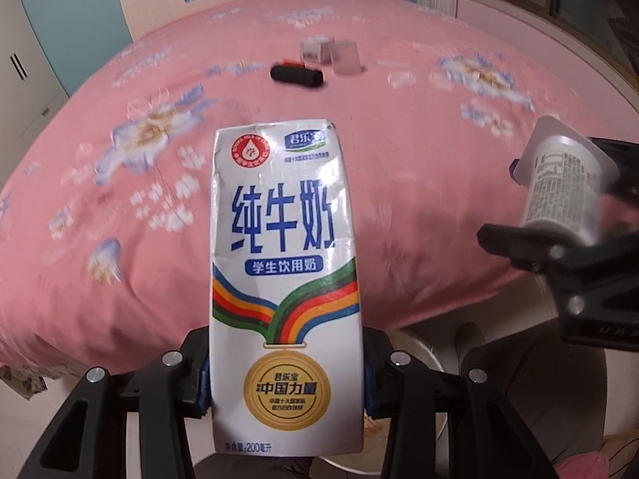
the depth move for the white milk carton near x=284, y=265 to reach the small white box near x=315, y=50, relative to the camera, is farther
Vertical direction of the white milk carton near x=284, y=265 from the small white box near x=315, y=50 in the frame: down
